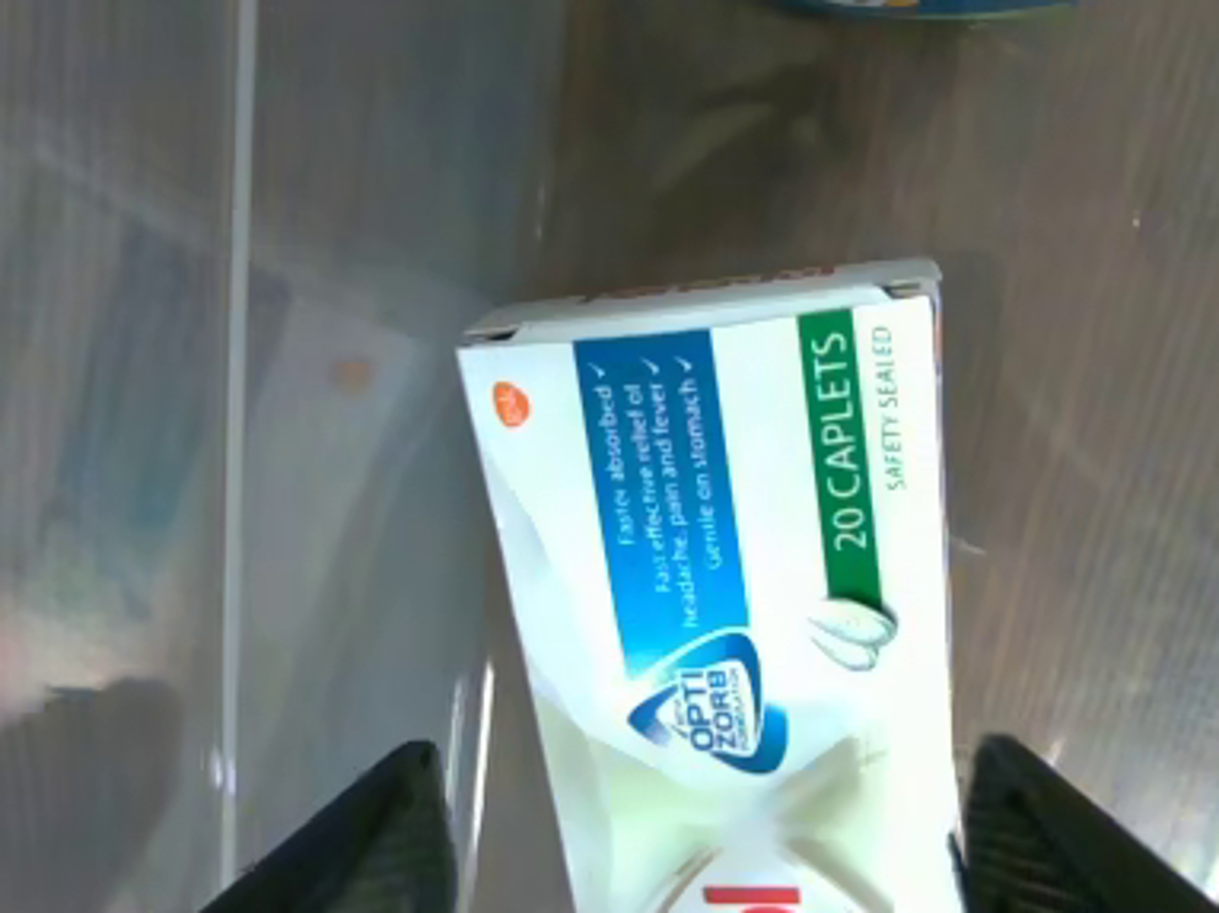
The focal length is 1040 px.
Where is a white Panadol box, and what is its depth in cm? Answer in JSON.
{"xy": [708, 411], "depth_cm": 10.7}
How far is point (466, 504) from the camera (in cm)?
15.1
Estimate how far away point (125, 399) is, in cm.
15.4
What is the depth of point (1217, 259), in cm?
12.9
